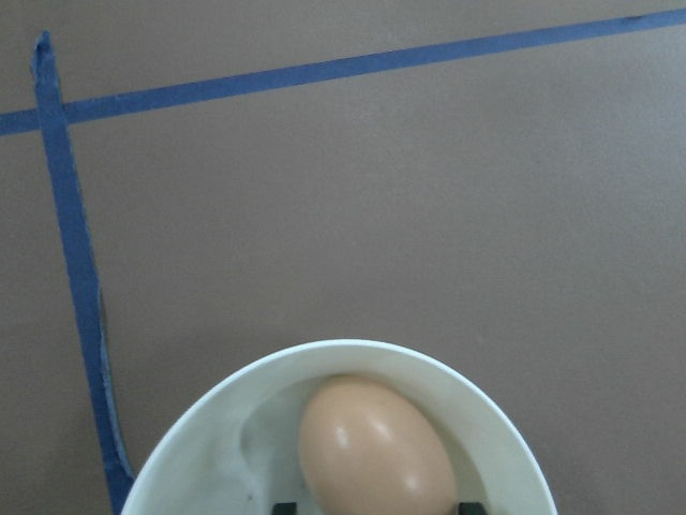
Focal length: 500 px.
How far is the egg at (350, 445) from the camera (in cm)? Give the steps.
Physical span ≈ 4.5 cm
Endpoints: (299, 445), (442, 445)
Apparent span = 442 - 299 = 143 px
Distance from the camera = focal length · physical span / apparent span = 500 · 4.5 / 143 = 15.7 cm
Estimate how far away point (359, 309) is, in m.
0.20
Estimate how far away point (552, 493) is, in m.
0.19
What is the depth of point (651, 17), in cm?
27.8
